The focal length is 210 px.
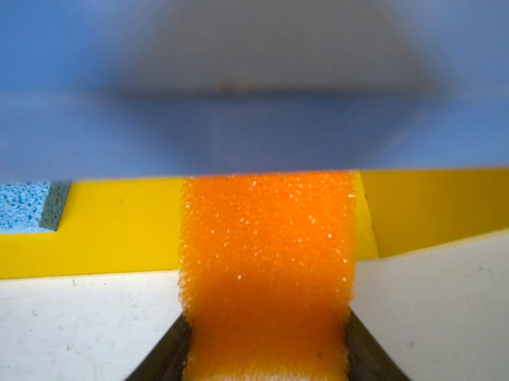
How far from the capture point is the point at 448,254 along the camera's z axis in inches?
5.81

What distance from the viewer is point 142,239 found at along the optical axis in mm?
146

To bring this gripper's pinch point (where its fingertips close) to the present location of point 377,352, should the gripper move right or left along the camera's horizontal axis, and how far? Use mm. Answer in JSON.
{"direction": "right", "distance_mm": 31}

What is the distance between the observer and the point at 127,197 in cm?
15.7

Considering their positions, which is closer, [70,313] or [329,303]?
[329,303]

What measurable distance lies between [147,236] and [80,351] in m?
0.070

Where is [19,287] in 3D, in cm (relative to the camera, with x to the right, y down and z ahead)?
(-15.1, 5.9, 14.9)

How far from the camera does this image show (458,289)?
13.9 centimetres

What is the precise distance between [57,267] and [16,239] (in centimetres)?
3.5

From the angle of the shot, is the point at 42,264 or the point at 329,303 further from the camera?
the point at 42,264

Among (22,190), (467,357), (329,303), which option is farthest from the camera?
(22,190)

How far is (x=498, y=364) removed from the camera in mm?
123

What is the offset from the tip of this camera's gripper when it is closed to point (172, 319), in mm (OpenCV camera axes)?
(-58, 26, 43)

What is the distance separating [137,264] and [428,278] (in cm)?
19.6

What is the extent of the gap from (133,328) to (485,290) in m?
0.234

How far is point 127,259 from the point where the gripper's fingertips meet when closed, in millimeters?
99

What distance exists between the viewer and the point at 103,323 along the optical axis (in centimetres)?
13.9

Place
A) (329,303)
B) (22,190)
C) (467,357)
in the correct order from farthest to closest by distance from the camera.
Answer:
(22,190) > (467,357) > (329,303)

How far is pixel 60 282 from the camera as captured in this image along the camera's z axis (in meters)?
0.150

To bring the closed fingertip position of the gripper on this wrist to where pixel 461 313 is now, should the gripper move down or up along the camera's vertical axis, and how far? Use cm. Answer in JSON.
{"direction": "down", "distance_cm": 2.7}

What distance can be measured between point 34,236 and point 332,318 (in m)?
0.186

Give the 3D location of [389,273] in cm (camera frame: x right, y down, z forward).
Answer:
(9.5, 5.4, 14.4)

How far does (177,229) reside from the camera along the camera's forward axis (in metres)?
0.148

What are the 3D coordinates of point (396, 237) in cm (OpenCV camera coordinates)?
(8.4, 2.6, 12.2)

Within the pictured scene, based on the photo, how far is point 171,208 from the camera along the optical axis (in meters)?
0.153

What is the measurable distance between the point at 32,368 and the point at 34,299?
3.6cm
